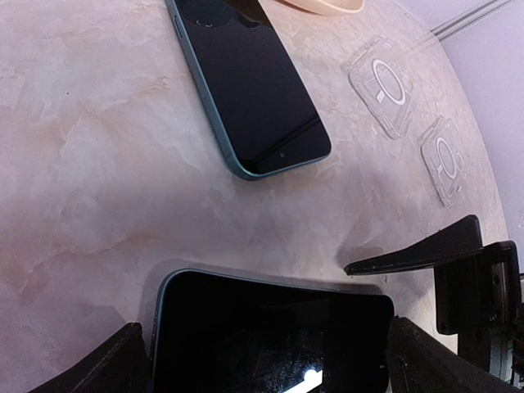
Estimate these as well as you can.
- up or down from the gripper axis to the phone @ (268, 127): up
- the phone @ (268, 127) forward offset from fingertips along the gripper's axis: 84mm
